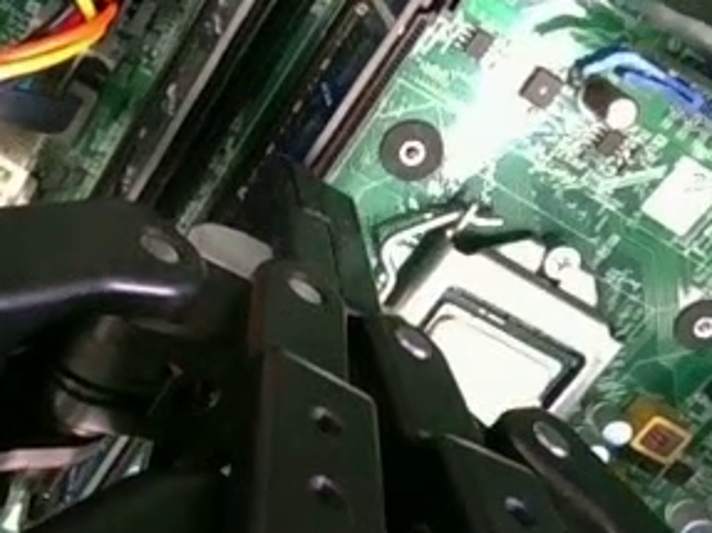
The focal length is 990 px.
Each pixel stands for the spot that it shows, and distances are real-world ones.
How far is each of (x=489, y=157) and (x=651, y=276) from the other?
1.75 inches

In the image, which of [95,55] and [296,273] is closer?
[296,273]

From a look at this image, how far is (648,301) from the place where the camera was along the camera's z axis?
0.212 m

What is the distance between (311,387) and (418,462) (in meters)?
0.017

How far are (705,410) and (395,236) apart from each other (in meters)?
0.084

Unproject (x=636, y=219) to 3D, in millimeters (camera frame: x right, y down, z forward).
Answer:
(55, -9, 203)

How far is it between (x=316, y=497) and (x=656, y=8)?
0.100 meters

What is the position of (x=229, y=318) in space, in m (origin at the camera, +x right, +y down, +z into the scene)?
(-0.016, 0.006, 0.120)

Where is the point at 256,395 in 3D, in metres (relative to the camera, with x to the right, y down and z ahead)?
(-0.010, 0.012, 0.094)

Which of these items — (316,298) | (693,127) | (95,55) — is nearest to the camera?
(316,298)

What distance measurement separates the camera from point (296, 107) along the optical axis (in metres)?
0.171

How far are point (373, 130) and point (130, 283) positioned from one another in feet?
0.291

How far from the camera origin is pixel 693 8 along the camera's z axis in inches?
5.47

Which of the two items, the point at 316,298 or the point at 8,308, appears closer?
the point at 8,308

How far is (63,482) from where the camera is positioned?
20.2 centimetres

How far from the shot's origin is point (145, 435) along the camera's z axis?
0.375 feet

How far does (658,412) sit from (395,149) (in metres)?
0.083

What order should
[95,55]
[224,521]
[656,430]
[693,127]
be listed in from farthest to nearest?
[656,430]
[693,127]
[95,55]
[224,521]

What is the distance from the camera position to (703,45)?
144 mm

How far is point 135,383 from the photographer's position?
0.367ft

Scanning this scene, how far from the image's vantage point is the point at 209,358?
11.4 centimetres

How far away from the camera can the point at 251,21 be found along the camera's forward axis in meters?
0.167

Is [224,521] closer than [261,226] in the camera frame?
Yes
